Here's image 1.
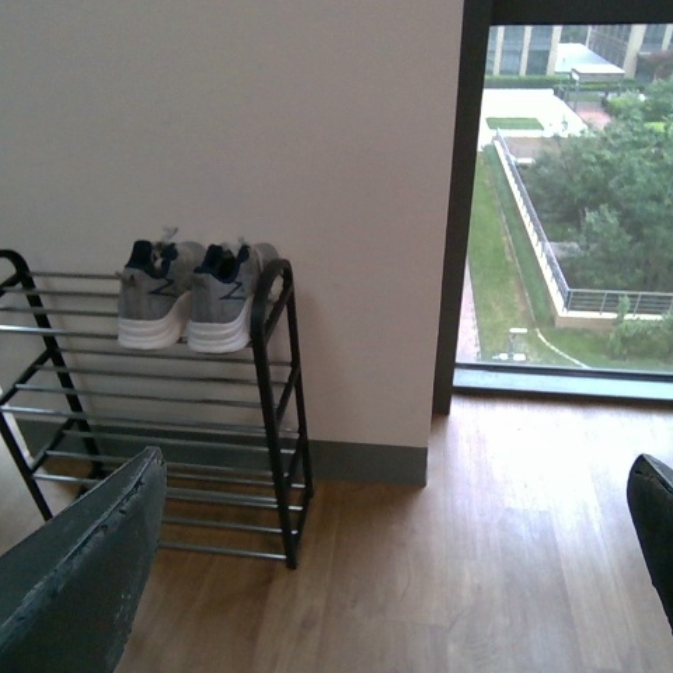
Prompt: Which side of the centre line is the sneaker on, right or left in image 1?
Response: Left.

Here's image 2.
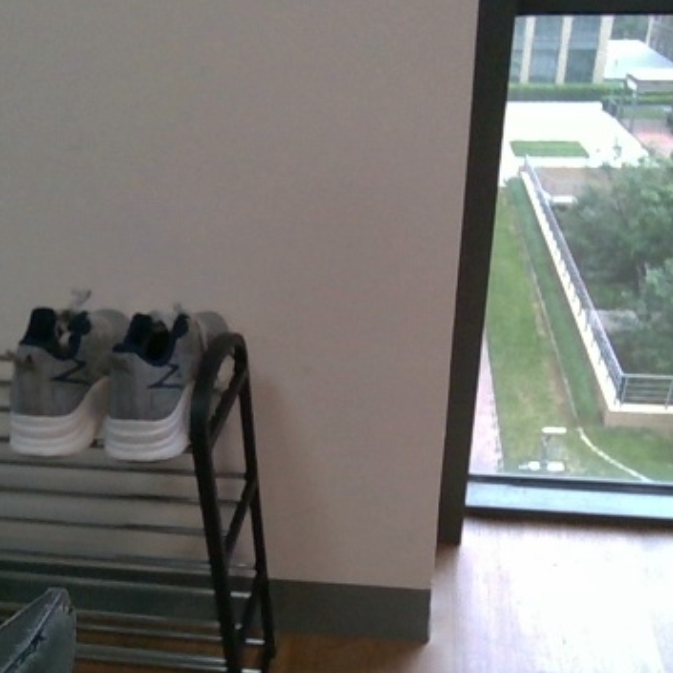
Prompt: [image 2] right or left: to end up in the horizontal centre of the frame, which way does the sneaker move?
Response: Right.

